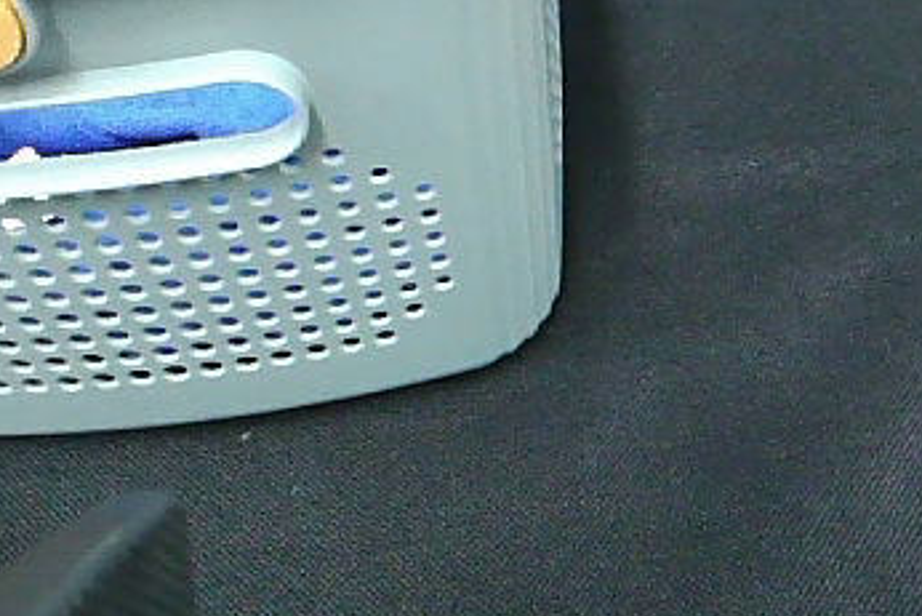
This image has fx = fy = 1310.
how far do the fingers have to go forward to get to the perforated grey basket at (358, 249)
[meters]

Approximately 0.236 m

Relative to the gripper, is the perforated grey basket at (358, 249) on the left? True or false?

True

